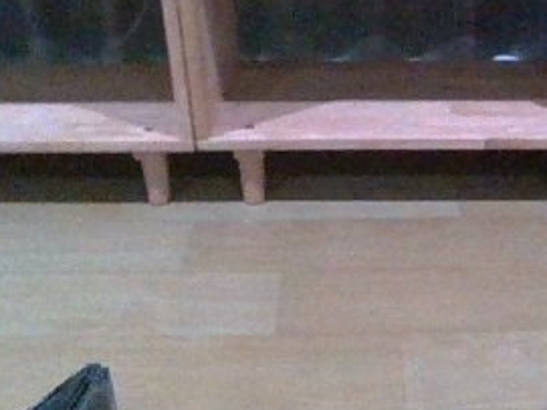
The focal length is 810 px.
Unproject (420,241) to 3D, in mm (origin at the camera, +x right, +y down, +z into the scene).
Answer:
(201, 49, 1080)

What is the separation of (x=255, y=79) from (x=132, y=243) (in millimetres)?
342

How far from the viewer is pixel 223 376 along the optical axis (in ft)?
2.920

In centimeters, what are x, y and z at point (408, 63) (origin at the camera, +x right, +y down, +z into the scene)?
(22.5, -23.4, 131.5)

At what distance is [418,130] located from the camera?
1.129 metres

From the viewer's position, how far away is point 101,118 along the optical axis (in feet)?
3.994

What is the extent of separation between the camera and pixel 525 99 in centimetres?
118.6

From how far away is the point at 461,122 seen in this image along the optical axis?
1.146m

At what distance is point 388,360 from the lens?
888 millimetres

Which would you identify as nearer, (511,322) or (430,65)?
(511,322)

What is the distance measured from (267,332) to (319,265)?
0.139m

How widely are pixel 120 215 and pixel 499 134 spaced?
551 millimetres

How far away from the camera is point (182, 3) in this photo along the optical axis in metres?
1.015

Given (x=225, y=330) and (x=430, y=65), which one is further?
(x=430, y=65)

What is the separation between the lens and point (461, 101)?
1195 mm

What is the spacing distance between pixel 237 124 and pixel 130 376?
42.3 cm

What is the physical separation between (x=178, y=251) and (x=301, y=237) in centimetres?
16.6

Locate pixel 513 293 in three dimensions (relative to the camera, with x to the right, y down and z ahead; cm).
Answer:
(29.9, 11.0, 97.2)

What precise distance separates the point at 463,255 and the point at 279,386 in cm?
32.9

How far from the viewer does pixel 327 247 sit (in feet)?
3.550
